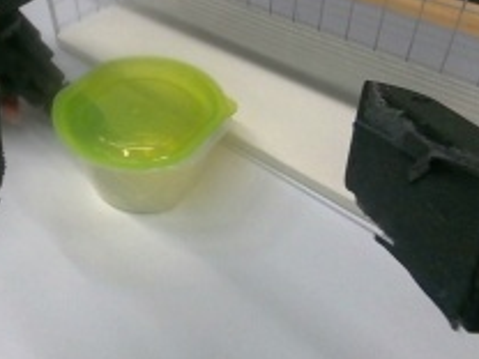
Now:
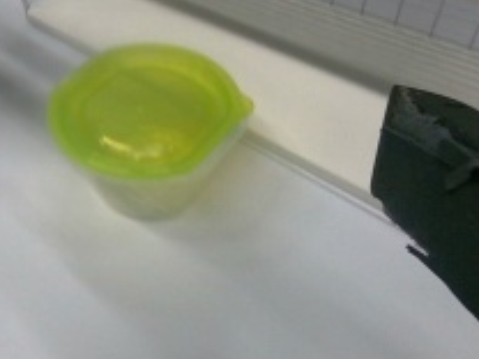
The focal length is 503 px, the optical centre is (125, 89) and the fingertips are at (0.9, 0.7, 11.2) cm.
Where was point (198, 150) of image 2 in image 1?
[183, 148]
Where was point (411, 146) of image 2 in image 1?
[379, 139]
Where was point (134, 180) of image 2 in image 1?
[123, 169]
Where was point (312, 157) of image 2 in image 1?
[294, 164]
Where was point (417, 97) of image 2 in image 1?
[387, 92]
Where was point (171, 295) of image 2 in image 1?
[160, 283]
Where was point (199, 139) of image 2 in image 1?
[185, 139]
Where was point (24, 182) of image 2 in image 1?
[37, 182]
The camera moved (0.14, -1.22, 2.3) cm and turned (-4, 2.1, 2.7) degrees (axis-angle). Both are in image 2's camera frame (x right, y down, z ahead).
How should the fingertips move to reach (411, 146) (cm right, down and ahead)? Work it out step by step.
Same point in image 1: (379, 139)
Lens distortion: small
With the camera's turn undone = (379, 139) rotated by (4, -2.1, -2.7) degrees = (357, 92)
Disparity in x = 357 − 411 = -54 px
Pixels from centre = 357 − 125 = 232 px
Depth = (focal length × move right − pixels from centre × move ahead) ÷ disparity = (503 × 0.14 − 232 × 2.3) ÷ (-54) = (70.42 − 533.6) ÷ (-54) = -463.18 ÷ (-54) = 8.6 cm
Right of the camera = (x − centre x) × depth ÷ focal length = (411 − 125) × 8.6 ÷ 503 = 4.9 cm
Down from the camera = (y − centre y) × depth ÷ focal length = (146 − 89) × 8.6 ÷ 503 = 1.0 cm
From the fingertips = (right, down, depth) − fingertips = (4.9, 1.0, 8.6) − (0.9, 0.7, 11.2) = (4.0, 0.3, -2.6) cm
Between the fingers? maybe
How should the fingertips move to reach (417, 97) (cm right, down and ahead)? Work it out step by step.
Same point in image 1: (387, 92)
Lens distortion: small
With the camera's turn undone = (387, 92) rotated by (4, -2.1, -2.7) degrees = (364, 45)
Disparity in x = 364 − 417 = -53 px
Pixels from centre = 364 − 125 = 239 px
Depth = (focal length × move right − pixels from centre × move ahead) ÷ disparity = (503 × 0.14 − 239 × 2.3) ÷ (-53) = (70.42 − 549.7) ÷ (-53) = -479.28 ÷ (-53) = 9.0 cm
Right of the camera = (x − centre x) × depth ÷ focal length = (417 − 125) × 9.0 ÷ 503 = 5.2 cm
Down from the camera = (y − centre y) × depth ÷ focal length = (97 − 89) × 9.0 ÷ 503 = 0.1 cm
From the fingertips = (right, down, depth) − fingertips = (5.2, 0.1, 9.0) − (0.9, 0.7, 11.2) = (4.3, -0.6, -2.2) cm
Between the fingers? maybe
